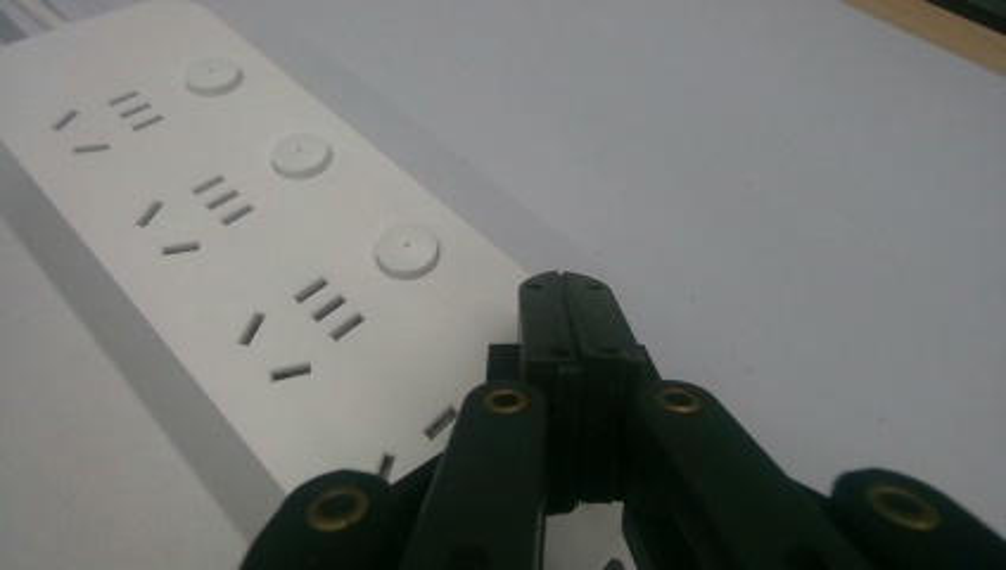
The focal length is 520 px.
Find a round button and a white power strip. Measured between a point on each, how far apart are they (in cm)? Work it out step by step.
Round button: at (406, 243), depth ≈ 12.0 cm
White power strip: at (290, 298), depth ≈ 11.1 cm
Difference across the image ≈ 2.7 cm
Depth difference = 12.0 - 11.1 = 0.9 cm
Distance = √(difference across the image² + depth difference²) = √(2.7² + 0.9²) = 2.8 cm
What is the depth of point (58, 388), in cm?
12.7
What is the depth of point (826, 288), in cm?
16.9
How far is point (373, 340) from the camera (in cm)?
10.7
